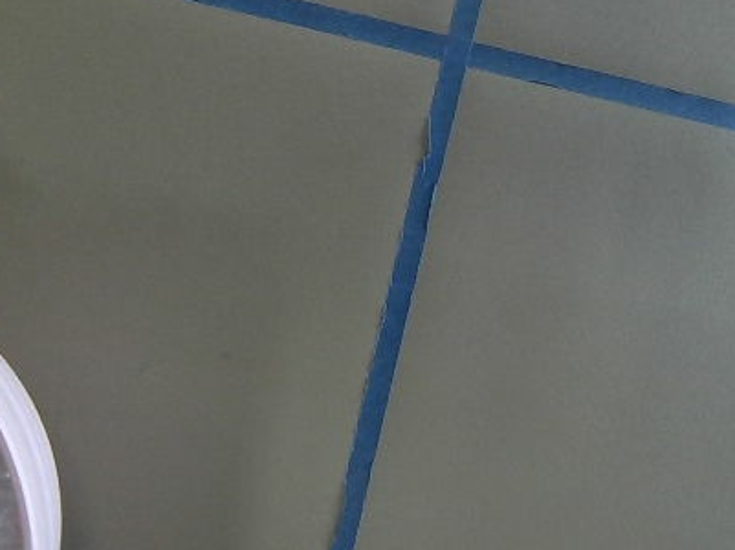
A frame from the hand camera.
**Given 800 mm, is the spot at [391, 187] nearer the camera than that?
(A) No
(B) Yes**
B

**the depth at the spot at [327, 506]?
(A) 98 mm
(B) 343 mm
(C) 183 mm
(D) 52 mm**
B

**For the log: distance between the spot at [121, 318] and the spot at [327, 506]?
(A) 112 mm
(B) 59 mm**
A

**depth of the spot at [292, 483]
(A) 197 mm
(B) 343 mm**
B

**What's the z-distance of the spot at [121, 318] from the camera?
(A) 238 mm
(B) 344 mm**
B

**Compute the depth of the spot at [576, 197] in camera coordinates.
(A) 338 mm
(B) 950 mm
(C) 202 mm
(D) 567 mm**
A

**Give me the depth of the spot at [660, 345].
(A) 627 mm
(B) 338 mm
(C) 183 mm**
B

